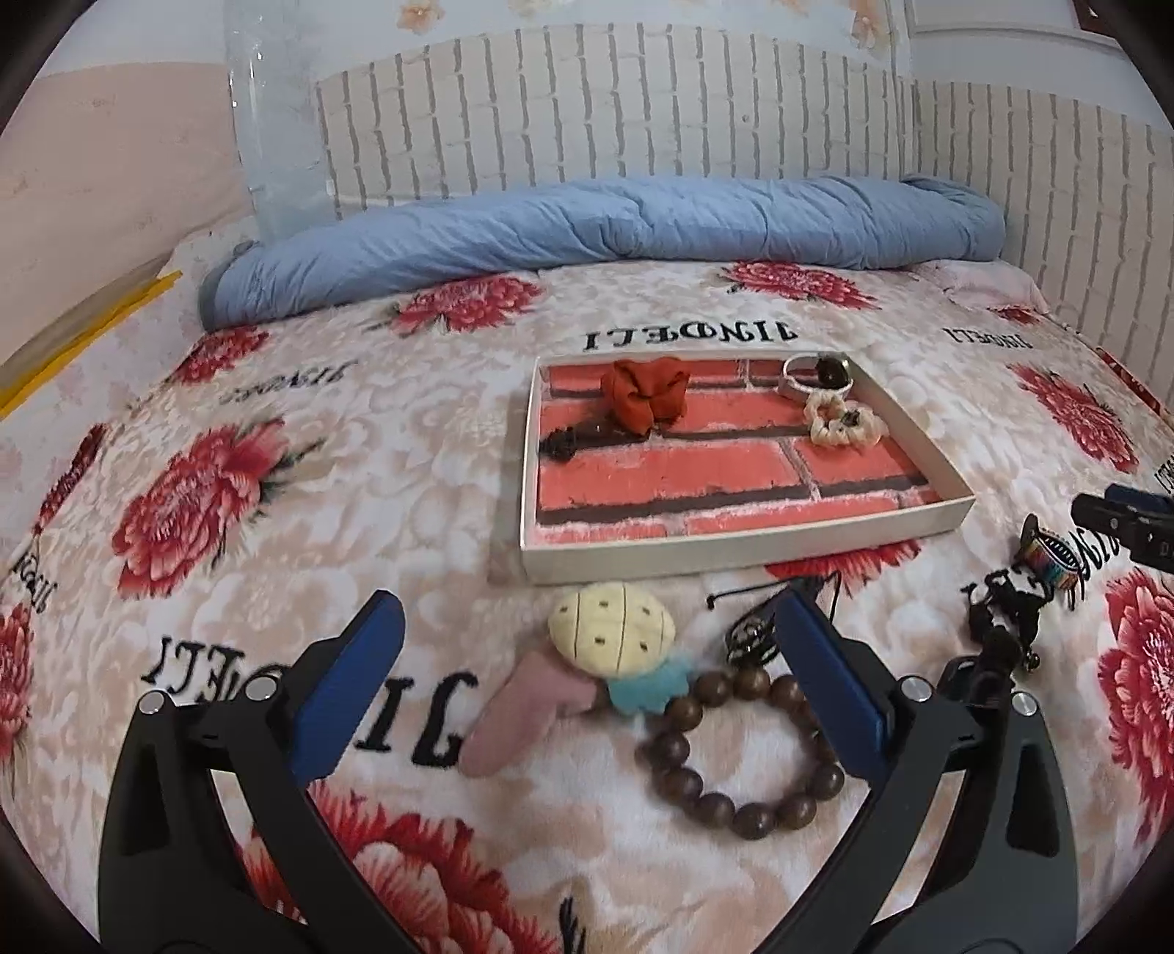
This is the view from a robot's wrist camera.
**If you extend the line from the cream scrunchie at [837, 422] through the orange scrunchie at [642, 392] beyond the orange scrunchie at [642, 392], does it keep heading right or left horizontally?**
left

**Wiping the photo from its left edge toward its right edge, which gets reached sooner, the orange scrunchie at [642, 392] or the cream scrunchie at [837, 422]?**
the orange scrunchie

